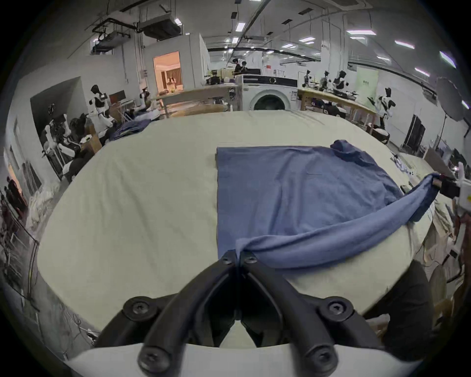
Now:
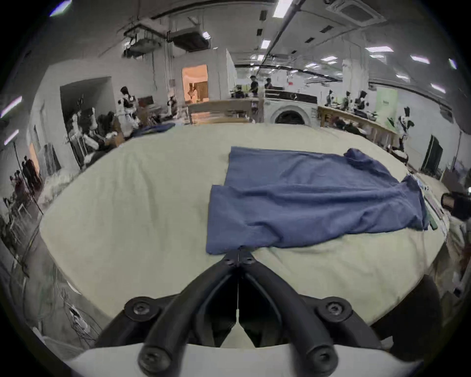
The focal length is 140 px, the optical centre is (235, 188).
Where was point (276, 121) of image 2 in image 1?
[255, 106]
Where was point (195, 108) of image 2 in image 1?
[170, 99]
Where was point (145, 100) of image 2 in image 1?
[117, 95]
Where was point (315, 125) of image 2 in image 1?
[295, 108]
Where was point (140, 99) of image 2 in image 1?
[112, 96]
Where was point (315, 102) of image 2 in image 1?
[295, 85]
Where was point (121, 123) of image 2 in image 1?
[94, 124]
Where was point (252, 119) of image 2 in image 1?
[230, 105]
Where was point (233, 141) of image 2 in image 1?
[218, 139]
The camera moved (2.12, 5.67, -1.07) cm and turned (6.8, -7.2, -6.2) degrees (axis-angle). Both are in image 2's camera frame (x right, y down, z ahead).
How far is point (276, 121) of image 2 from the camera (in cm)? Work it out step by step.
Match in image 1: (255, 106)
Lens distortion: too large to triangulate
Estimated depth ≈ 131.1 cm
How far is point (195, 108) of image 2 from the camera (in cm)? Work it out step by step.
Match in image 1: (170, 99)
Lens distortion: too large to triangulate
Estimated depth ≈ 133.9 cm
